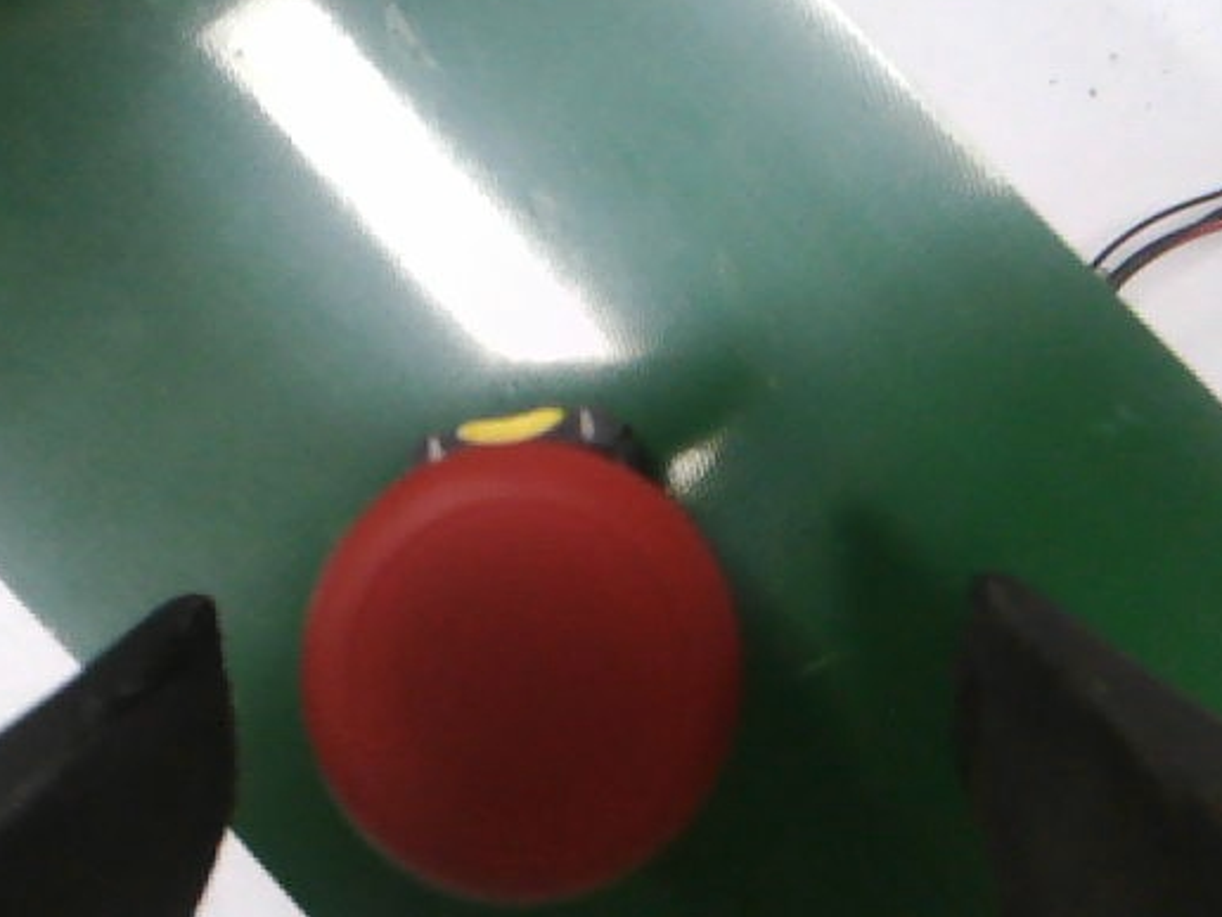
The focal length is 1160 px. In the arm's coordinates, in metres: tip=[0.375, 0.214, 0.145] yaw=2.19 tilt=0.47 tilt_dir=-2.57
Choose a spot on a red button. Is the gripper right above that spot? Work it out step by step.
Red button: pixel (524, 657)
Spot straight below the gripper: (617, 678)
Offset right in the picture ≈ -0.009 m
Offset up in the picture ≈ 0.001 m
Picture right, in the arm's axes = (cos(yaw), sin(yaw)) = (cos(2.19), sin(2.19)) = (-0.580, 0.814)
Picture up, in the arm's axes = (-sin(yaw), cos(yaw)) = (-0.814, -0.580)
Move = offset right × picture right + offset up × picture up = -0.009 × (-0.580, 0.814) + 0.001 × (-0.814, -0.580) = (0.004, -0.008) m
Target = tip + move = (0.375, 0.214) + (0.004, -0.008) = (0.379, 0.206) m
Length of the move = √(0.004² + (-0.008)²) = 0.009 m
Lined up (within 0.02 m)? 0.009 < 0.02, so yes
